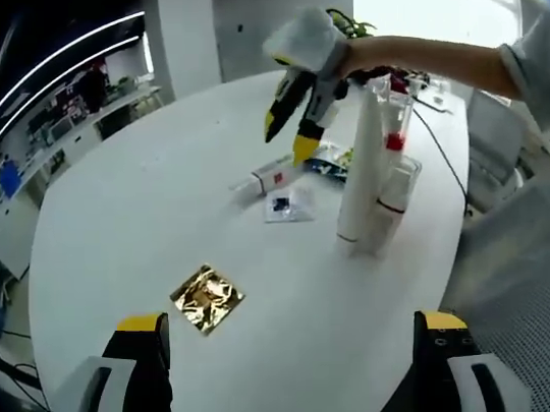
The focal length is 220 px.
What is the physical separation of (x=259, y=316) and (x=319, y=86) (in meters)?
0.262

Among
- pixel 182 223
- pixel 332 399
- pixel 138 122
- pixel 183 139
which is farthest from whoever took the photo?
pixel 138 122

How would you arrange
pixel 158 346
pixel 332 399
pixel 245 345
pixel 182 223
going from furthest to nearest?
pixel 182 223 → pixel 245 345 → pixel 332 399 → pixel 158 346

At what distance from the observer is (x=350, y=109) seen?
573mm

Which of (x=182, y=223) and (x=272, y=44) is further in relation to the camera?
(x=182, y=223)

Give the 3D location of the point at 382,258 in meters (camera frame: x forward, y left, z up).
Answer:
(0.223, -0.125, -0.060)

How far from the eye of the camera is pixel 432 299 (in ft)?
0.576

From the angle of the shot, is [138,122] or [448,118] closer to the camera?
[448,118]

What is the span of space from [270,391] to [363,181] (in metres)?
0.195

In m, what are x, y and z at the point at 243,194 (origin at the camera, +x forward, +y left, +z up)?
(0.304, 0.044, 0.016)

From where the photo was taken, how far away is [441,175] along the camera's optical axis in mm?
328

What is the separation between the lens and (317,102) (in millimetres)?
234

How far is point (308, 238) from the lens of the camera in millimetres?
256

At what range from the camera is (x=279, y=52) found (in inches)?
7.38

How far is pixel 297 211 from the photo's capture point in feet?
0.949

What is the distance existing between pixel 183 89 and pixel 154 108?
0.734 meters

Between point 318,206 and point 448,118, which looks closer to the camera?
point 318,206

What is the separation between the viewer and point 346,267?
22.3 centimetres

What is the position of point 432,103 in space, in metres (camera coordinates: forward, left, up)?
(0.717, -0.712, 0.496)

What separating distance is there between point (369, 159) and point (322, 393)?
0.646 feet

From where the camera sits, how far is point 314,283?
213mm

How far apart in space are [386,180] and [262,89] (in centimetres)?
82.3

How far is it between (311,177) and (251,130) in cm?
23.3
